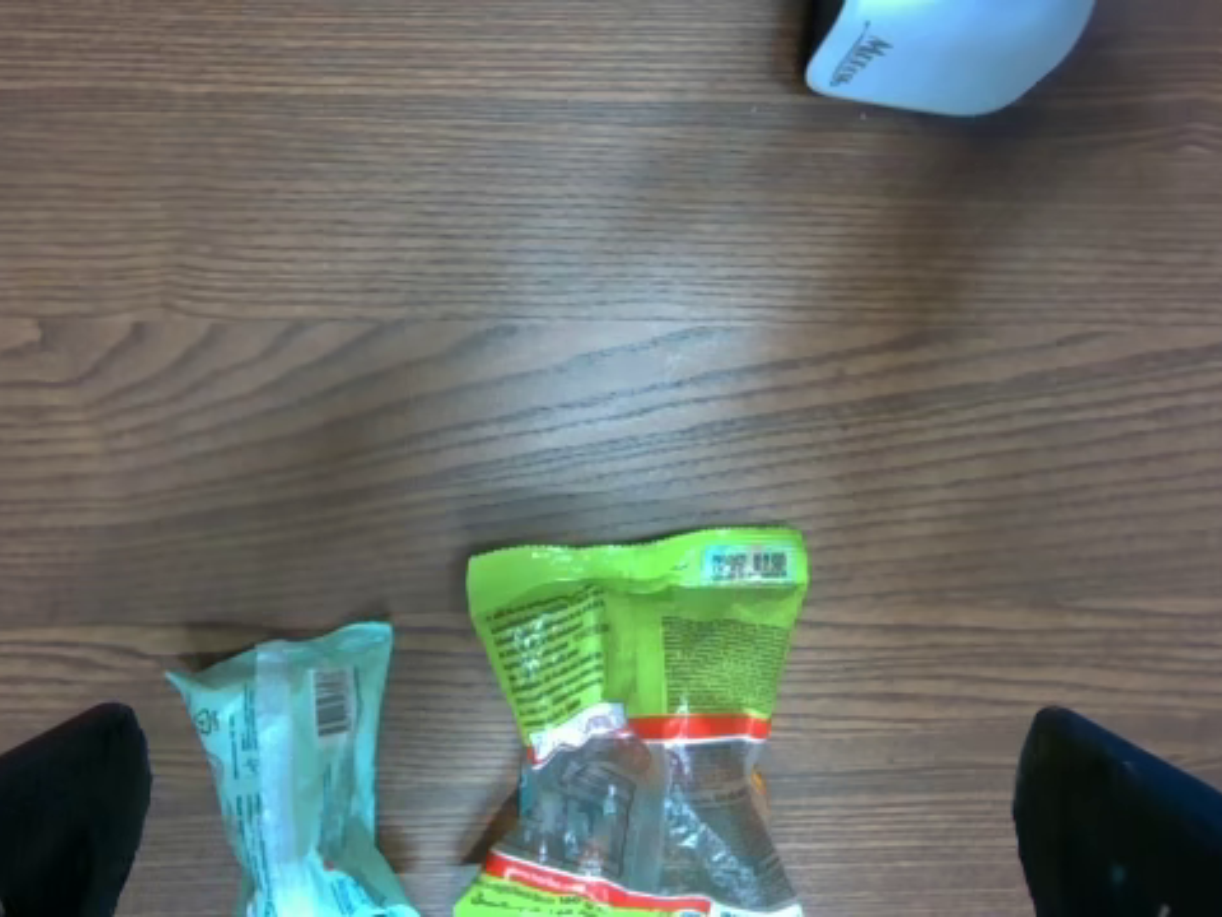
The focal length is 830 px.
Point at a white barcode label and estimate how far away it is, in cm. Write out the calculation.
Pixel: (332, 678)
Edges: (333, 671), (333, 734)
Size in the image = 734 - 671 = 63 px
Physical size: about 2.3 cm
Distance from the camera = focal length * physical size / size in the image = 830 * 2.3 / 63 = 30.3 cm
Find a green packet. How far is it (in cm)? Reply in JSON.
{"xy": [281, 701], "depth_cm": 30.9}
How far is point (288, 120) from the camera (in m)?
0.33
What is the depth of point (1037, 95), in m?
0.35
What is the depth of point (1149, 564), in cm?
37.1
